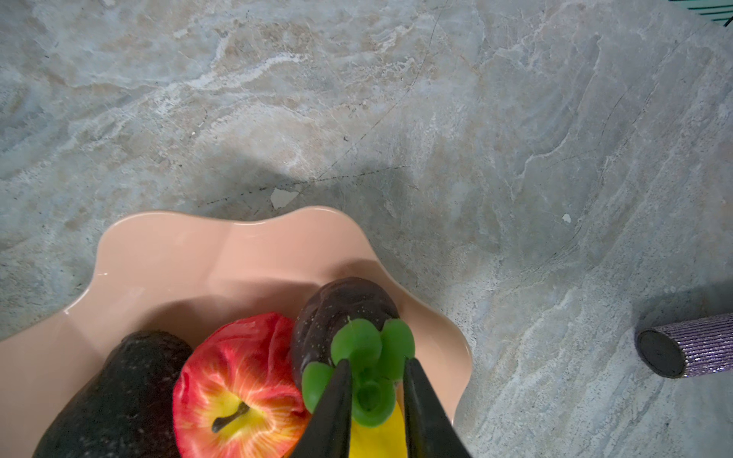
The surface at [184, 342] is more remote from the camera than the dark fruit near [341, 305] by 2.9 centimeters.
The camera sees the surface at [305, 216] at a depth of 13.9 centimeters.
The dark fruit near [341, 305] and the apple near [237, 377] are 5.8 centimeters apart.
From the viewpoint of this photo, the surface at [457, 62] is 23.1 centimeters away.
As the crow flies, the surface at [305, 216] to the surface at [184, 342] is 9.9 centimeters.
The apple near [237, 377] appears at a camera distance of 11.9 centimeters.
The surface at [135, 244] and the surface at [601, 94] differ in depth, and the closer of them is the surface at [135, 244].
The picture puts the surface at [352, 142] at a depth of 21.1 centimeters.
